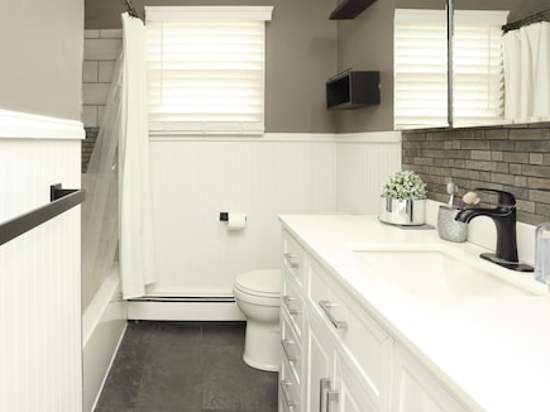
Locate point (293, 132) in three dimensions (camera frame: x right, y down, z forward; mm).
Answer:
(123, -499, 3113)

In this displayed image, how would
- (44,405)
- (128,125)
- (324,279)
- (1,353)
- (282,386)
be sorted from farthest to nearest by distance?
(128,125) > (282,386) > (324,279) > (44,405) > (1,353)

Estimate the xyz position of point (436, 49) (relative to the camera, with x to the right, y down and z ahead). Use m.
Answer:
(0.59, -0.58, 1.74)

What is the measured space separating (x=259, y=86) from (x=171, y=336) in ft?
5.62

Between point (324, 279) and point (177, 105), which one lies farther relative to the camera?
point (177, 105)

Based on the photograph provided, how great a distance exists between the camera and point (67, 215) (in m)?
1.16

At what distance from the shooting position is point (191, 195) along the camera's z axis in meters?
3.05

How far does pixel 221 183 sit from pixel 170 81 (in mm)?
757

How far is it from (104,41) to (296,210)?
1.62 metres

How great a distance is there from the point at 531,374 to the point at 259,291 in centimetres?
173

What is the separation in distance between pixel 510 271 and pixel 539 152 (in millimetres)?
347

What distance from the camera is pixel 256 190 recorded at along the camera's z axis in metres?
3.09

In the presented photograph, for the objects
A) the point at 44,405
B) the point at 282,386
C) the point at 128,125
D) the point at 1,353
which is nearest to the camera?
the point at 1,353

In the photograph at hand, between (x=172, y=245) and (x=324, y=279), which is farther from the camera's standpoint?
(x=172, y=245)

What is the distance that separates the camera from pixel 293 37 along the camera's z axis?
3.07m

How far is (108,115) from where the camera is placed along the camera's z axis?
2.56 metres

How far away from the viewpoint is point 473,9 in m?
1.50

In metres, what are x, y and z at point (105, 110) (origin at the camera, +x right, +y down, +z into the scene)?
(-0.98, -0.55, 2.57)

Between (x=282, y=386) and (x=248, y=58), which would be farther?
(x=248, y=58)

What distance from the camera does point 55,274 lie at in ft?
3.49

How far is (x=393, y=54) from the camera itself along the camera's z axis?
7.12 ft

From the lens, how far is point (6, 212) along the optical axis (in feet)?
2.60

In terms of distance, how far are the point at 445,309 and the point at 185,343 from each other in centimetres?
211
